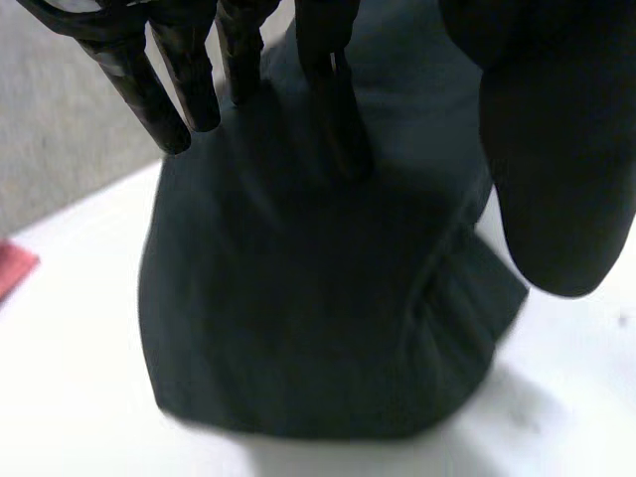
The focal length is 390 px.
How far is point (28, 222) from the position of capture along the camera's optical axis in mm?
625

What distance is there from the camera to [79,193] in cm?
64.6

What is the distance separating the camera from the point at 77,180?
0.638 metres

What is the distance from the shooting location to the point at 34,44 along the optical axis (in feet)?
1.810

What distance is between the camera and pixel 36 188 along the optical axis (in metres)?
0.615

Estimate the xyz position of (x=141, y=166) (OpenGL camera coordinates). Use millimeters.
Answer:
(-309, 131, -676)

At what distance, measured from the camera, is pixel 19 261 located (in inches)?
16.08

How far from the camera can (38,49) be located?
555 millimetres

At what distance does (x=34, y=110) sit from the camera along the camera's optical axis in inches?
22.77

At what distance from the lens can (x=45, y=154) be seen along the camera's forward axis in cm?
60.5

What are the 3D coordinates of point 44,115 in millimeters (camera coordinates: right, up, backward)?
(-417, 192, -587)
